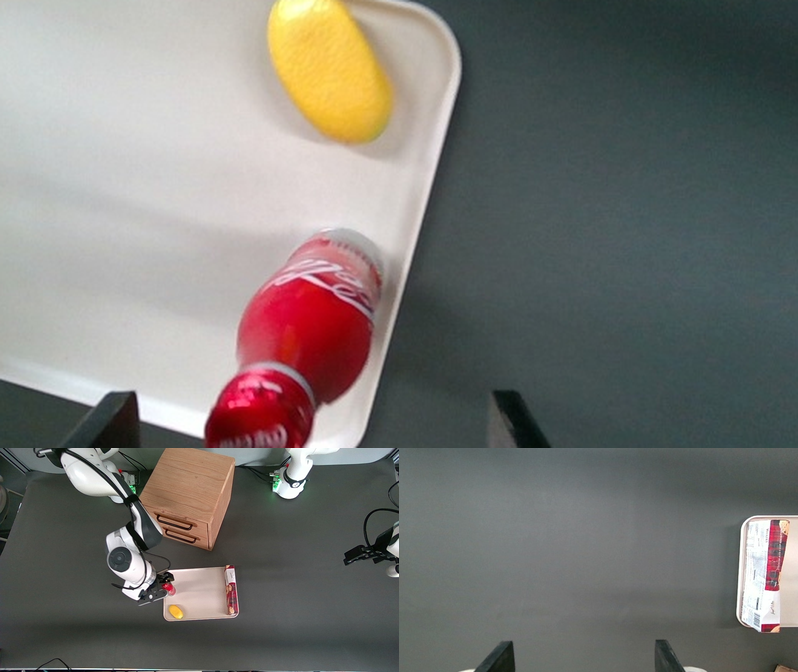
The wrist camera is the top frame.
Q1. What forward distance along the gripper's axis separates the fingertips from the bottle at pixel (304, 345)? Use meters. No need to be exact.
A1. 0.05 m

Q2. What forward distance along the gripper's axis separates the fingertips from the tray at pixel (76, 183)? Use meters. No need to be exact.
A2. 0.20 m

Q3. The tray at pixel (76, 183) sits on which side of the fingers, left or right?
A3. left

